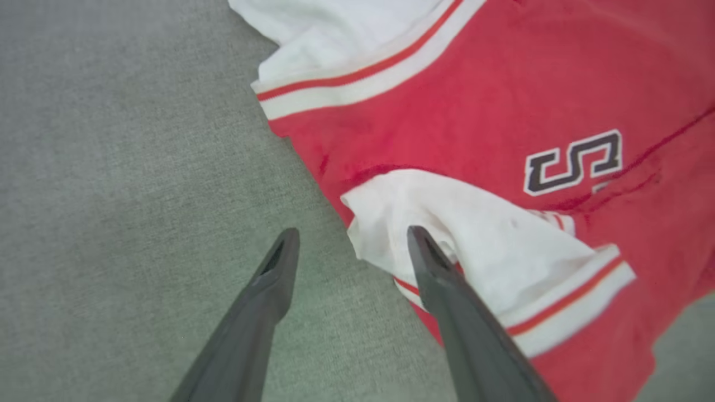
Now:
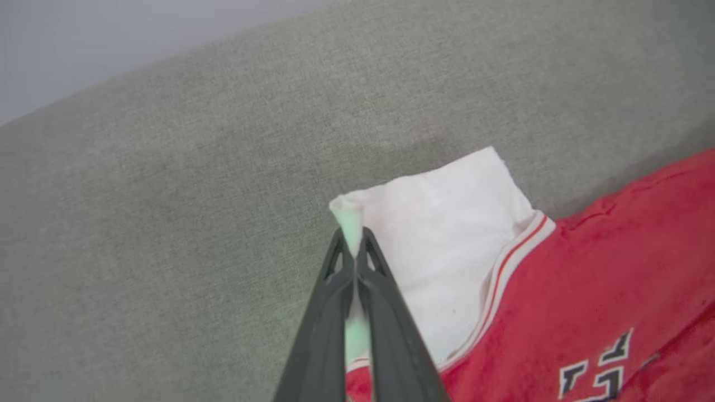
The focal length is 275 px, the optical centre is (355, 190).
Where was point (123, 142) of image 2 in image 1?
[79, 24]
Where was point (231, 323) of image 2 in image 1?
[193, 238]
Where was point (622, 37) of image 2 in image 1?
out of view
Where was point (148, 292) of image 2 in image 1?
[91, 198]
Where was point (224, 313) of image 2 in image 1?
[185, 225]
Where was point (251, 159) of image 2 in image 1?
[228, 45]
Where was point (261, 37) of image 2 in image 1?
out of view
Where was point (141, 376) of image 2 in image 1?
[75, 304]
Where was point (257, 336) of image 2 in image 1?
[225, 255]
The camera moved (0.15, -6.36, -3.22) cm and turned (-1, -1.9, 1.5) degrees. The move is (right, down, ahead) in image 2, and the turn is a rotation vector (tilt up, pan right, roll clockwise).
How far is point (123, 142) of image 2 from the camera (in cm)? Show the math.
Same point in image 1: (79, 24)
Lens distortion: too large to triangulate
Depth by eye ~ 18.9 cm
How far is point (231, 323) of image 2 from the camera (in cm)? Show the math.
Same point in image 1: (193, 238)
Lens distortion: small
With the camera's turn undone = (193, 238) rotated by (1, 1.9, -1.5) degrees = (207, 236)
Parallax in y = 236 - 323 = -87 px
Pixels from centre = 236 - 190 = 46 px
Depth = (focal length * move down - pixels from centre * move ahead) / parallax = (275 * (-6.36) - 46 * (-3.22)) / (-87) = (-1749 - (-148.12)) / (-87) = -1600.88 / (-87) = 18.4 cm
